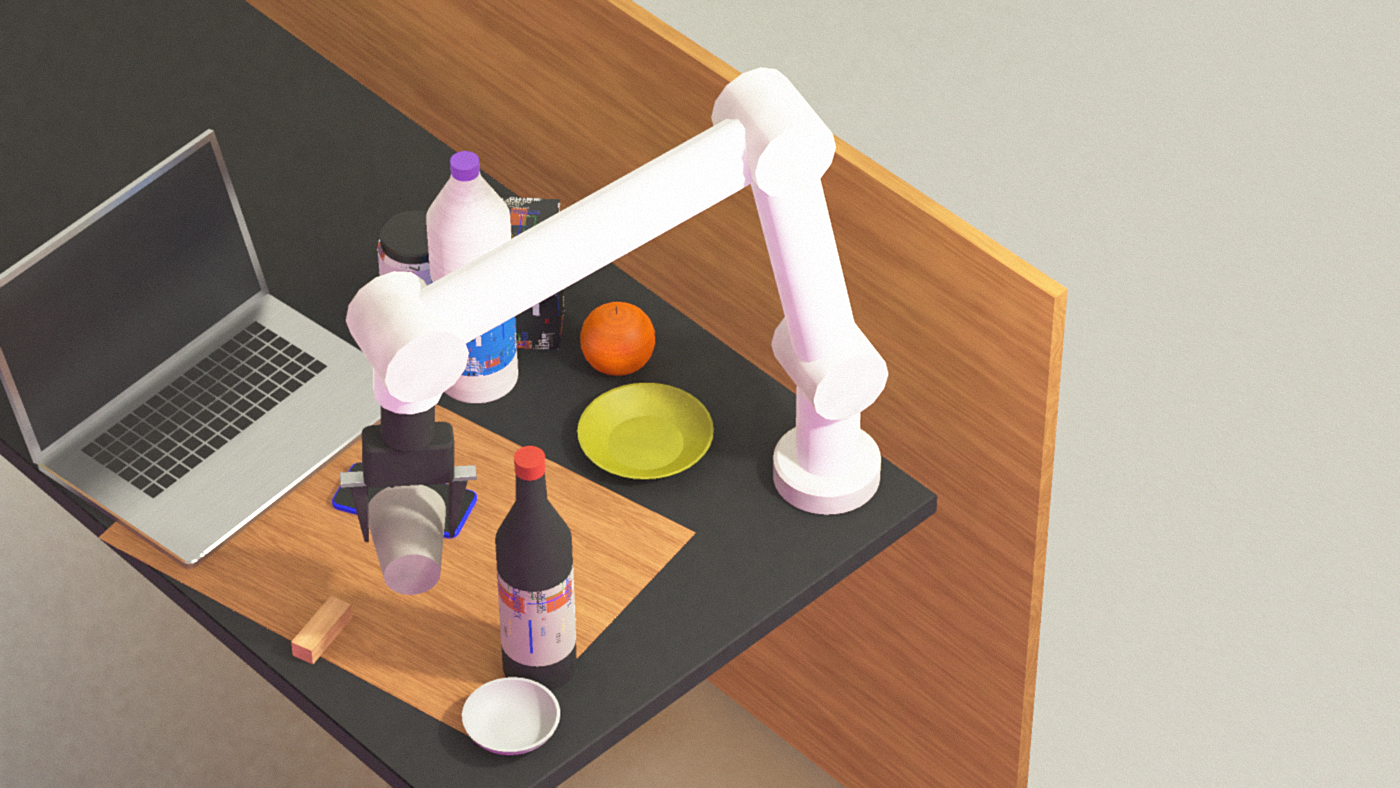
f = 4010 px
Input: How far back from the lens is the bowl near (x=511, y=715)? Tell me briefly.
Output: The bowl near (x=511, y=715) has a depth from the camera of 4.03 meters.
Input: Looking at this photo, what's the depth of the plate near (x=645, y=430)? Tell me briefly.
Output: Looking through the camera, the plate near (x=645, y=430) is about 4.32 meters away.
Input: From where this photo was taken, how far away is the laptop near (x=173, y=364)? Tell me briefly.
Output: The z-distance from the camera to the laptop near (x=173, y=364) is 4.38 meters.
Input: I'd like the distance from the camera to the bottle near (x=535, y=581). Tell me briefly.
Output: Relative to the camera, the bottle near (x=535, y=581) sits at a depth of 3.94 meters.
